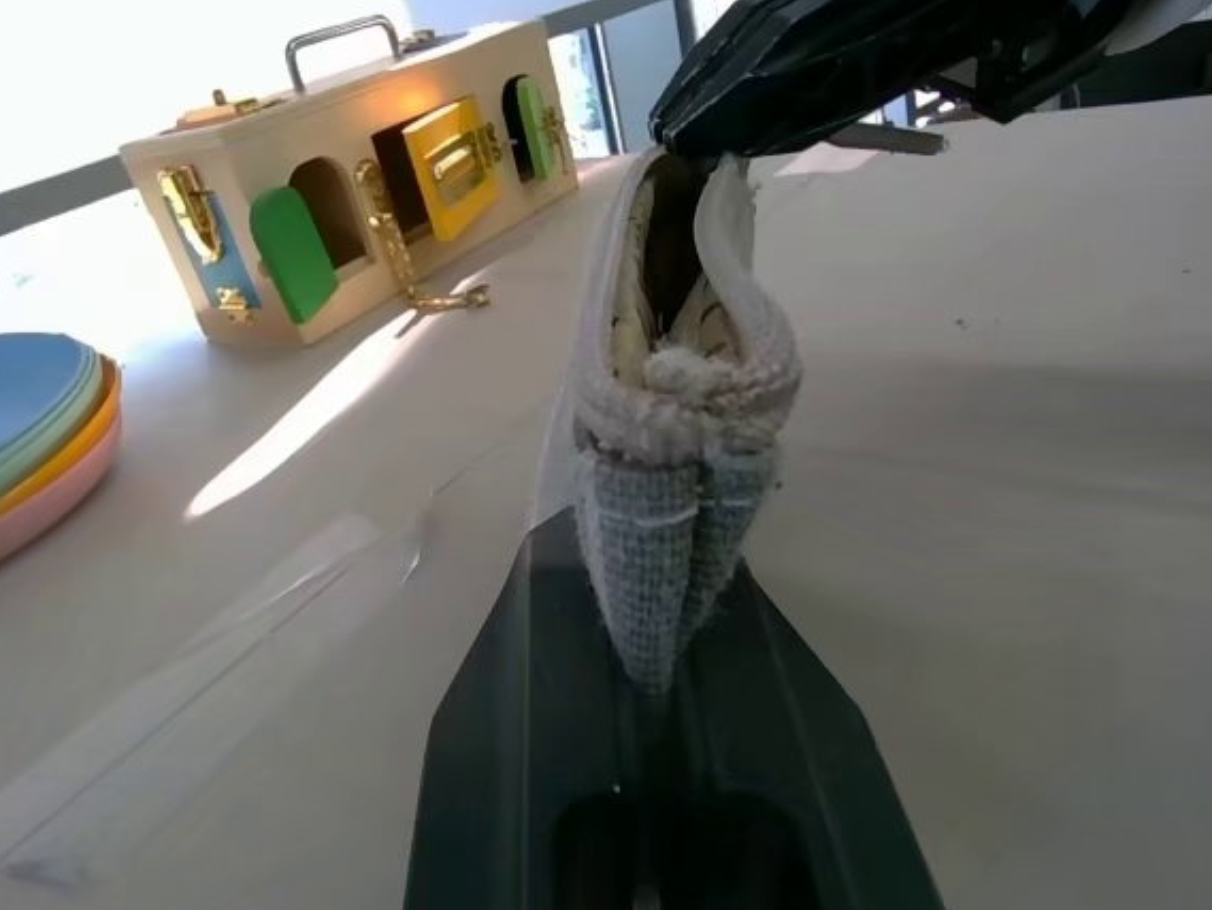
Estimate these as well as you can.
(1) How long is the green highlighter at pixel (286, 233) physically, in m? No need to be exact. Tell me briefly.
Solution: In real life, the green highlighter at pixel (286, 233) is about 0.07 m long.
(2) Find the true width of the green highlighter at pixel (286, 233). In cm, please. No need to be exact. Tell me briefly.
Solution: To fit around the green highlighter at pixel (286, 233), the fingers should spread 4 cm.
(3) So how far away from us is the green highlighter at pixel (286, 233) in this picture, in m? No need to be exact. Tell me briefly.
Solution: The camera sees the green highlighter at pixel (286, 233) at a depth of 0.47 m.
